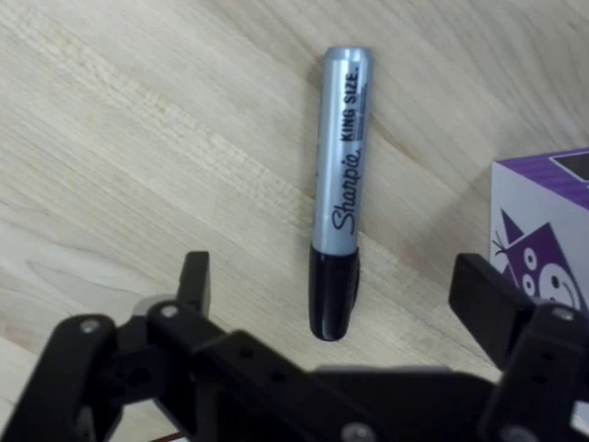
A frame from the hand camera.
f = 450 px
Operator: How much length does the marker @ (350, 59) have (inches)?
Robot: 5.4
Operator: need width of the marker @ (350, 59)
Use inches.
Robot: 0.8
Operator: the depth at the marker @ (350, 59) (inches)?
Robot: 7.0
